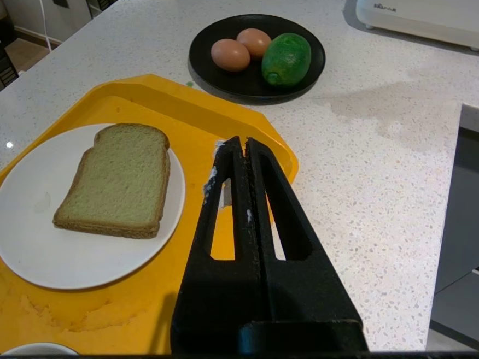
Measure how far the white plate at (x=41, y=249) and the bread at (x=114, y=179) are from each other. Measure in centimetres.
10.1
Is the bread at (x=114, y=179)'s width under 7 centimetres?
no
